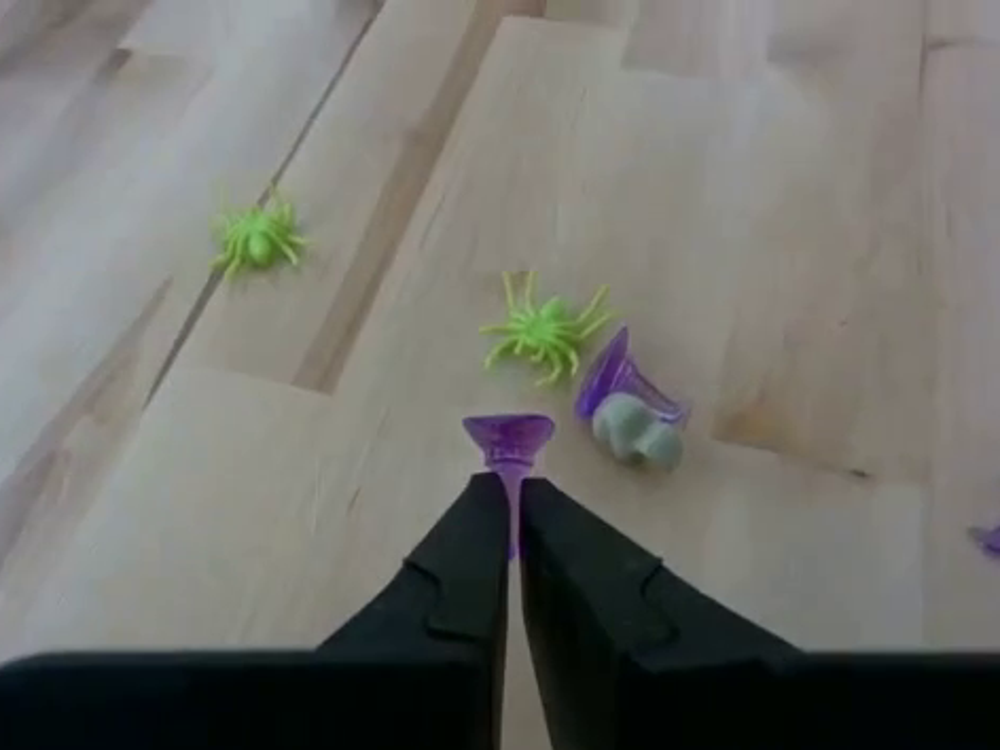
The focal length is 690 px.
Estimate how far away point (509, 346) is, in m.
0.167
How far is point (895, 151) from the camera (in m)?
0.189
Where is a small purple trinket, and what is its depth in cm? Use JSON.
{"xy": [513, 435], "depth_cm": 11.0}
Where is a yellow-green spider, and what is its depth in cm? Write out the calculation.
Position in the image: (255, 234)
Edge pixels: (215, 241), (294, 228)
Apparent span = sqrt((294 - 215)**2 + (241 - 228)**2) = 80 px
Physical span ~ 2.3 cm
Distance from the camera = focal length * physical span / apparent span = 690 * 2.3 / 80 = 19.8 cm
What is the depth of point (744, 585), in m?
0.136
